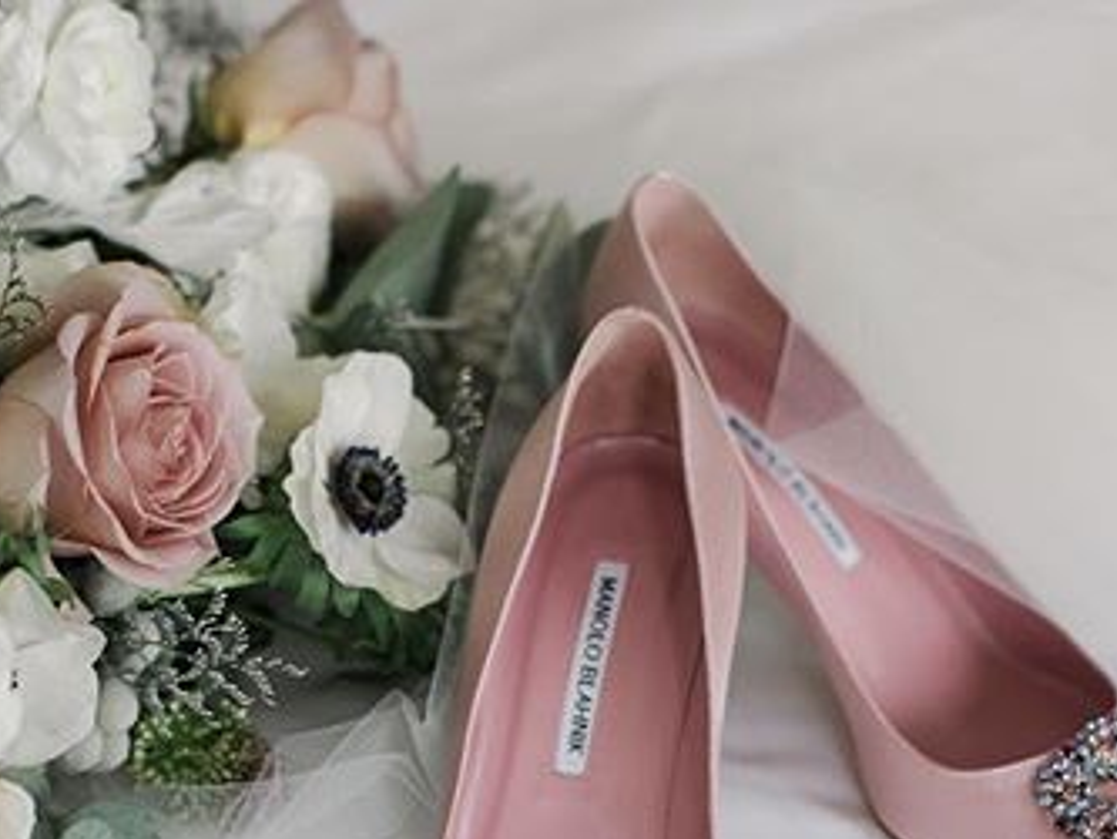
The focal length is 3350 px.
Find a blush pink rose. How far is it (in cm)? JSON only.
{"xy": [122, 431], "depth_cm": 68.5}
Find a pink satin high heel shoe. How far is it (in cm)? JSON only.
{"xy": [585, 837], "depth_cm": 76.0}
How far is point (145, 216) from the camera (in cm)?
77.7
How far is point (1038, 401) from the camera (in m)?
0.777
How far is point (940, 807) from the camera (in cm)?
75.5
